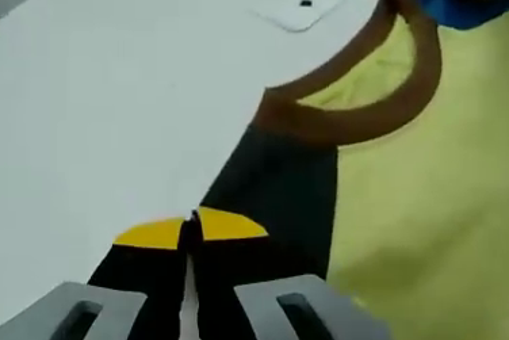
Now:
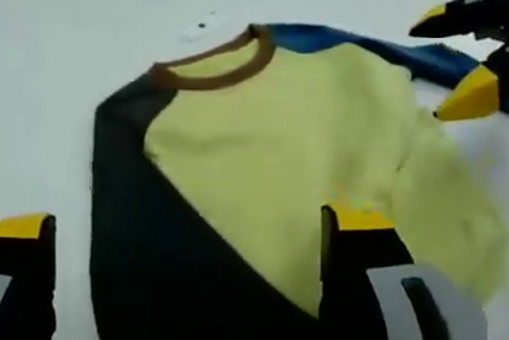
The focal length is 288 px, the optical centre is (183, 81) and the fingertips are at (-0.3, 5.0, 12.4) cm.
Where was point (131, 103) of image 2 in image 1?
[267, 193]
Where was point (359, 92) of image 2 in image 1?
out of view
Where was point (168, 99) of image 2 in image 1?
[332, 173]
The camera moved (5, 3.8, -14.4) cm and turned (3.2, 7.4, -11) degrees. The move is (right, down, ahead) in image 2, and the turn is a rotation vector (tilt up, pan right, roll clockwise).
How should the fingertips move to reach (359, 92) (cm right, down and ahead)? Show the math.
In image 1: out of view, so can't triangulate
Depth by eye ~ 22.8 cm
Right of the camera ~ 16.1 cm
Down from the camera ~ 1.1 cm
Offset = (right, down, depth) - fingertips = (16.1, 1.1, 22.8) - (-0.3, 5.0, 12.4) = (16.4, -3.9, 10.4) cm
Would the fingertips close on that exact spot? no
